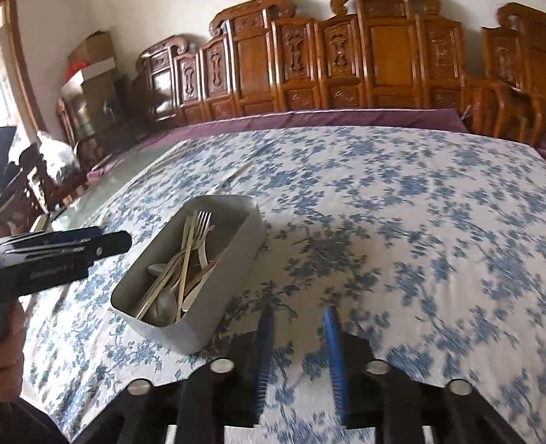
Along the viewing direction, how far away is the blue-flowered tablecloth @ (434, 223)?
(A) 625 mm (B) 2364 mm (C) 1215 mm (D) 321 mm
D
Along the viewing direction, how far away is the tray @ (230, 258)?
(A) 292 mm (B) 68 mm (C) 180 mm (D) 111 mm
A
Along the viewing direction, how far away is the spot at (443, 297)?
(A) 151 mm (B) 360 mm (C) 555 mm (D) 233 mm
D
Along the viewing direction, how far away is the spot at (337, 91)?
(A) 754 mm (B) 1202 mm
B
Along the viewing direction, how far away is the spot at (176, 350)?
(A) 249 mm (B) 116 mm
A
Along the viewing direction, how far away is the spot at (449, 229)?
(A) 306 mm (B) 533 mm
A
